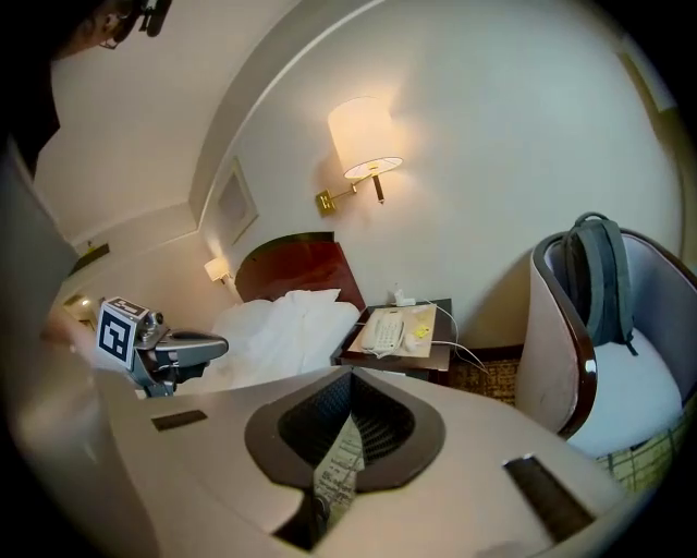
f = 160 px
**What depth does the camera see point <435, 152> at?
A) 54.0 cm B) 25.9 cm**
A

**As seen in the photo, which lies farther from the camera: point <456, 241> or point <415, 374>?
A) point <415, 374> B) point <456, 241>**
B

**Compute the depth of point <331, 130> in camera coordinates.
A) 27.4 cm B) 14.8 cm C) 50.9 cm D) 8.0 cm**
C

**Give the depth of point <464, 329> relative to the camera.
A) 44.6 cm B) 81.7 cm C) 24.3 cm D) 149.7 cm**
B

**What depth does the camera see point <334, 349> at?
A) 368.8 cm B) 81.0 cm C) 38.0 cm D) 172.9 cm**
B

**how far away is point <499, 311> from the camera in this shot
A) 30.7 cm B) 67.4 cm**
B

**how far between point <456, 241> and point <435, 152>
A) 77.2 cm B) 40.4 cm**
B

